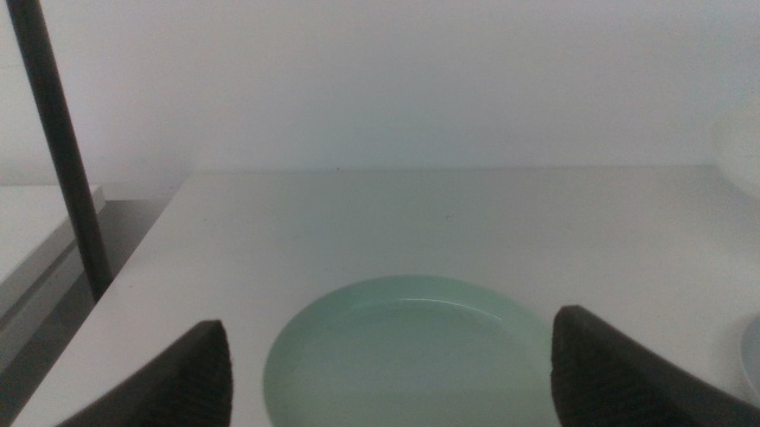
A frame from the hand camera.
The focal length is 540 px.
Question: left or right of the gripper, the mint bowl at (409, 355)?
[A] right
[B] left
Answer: [A]

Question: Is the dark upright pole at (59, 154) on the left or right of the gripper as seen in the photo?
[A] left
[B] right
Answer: [A]

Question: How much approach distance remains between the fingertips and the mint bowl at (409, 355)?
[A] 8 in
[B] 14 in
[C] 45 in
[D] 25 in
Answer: [A]

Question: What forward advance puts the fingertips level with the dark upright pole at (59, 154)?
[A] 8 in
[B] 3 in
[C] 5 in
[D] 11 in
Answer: [D]

